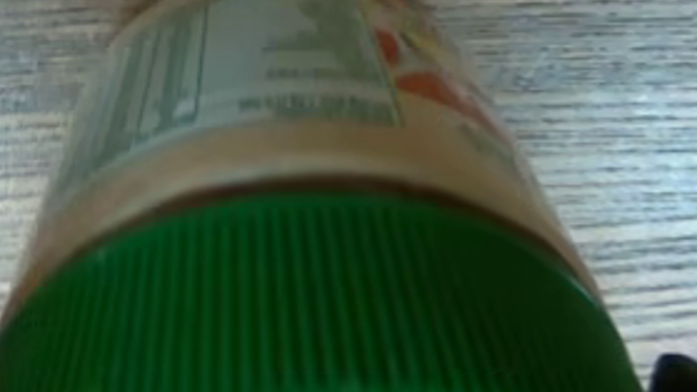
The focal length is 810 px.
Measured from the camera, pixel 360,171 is 74mm away.
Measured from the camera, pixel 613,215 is 155mm away.
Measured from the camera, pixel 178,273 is 65mm away.
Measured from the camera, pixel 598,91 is 139mm away.
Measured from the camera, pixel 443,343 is 63mm away.
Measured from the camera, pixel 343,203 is 71mm away.
